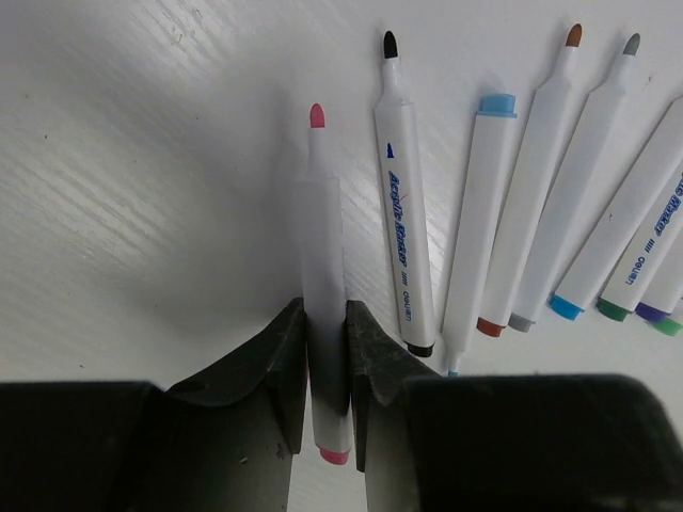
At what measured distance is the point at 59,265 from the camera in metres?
0.124

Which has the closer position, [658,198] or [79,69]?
[79,69]

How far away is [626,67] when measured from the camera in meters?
0.141

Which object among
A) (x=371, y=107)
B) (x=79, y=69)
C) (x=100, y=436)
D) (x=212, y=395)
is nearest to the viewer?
(x=100, y=436)

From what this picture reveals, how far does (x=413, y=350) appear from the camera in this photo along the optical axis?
162 millimetres

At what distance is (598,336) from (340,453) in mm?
130

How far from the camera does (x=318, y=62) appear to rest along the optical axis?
0.396 feet

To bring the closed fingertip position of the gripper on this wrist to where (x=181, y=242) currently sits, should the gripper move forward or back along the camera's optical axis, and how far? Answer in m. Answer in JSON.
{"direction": "back", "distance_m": 0.019}

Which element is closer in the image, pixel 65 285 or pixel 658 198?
pixel 65 285

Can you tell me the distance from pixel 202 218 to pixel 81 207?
3.3cm

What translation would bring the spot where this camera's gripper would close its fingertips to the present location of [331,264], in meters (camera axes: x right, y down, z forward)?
(0.002, -0.016, -0.029)

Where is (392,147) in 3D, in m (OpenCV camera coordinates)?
(0.015, -0.036, 0.130)

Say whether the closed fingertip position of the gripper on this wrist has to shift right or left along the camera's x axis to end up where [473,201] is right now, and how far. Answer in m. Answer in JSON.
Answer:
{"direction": "right", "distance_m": 0.050}

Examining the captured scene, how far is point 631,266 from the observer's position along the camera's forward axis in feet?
0.568

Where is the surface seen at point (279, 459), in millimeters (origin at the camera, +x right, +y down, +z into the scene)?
(-12, 35, 73)

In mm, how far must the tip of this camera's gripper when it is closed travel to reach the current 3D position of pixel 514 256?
71

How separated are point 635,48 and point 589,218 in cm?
6.0

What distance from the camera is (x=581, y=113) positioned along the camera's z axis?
145mm

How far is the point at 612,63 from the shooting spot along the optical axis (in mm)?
142

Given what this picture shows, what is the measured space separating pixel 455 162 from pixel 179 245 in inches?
3.70

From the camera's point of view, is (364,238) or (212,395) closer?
(212,395)

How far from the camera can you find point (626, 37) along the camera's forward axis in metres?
0.141

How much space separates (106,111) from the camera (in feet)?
0.370

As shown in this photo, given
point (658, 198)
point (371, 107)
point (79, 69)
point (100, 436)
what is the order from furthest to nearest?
point (658, 198) > point (371, 107) > point (79, 69) > point (100, 436)

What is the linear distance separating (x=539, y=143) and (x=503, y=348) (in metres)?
0.085

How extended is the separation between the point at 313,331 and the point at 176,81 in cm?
8.1

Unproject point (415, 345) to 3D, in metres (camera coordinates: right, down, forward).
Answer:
(0.027, 0.031, 0.157)
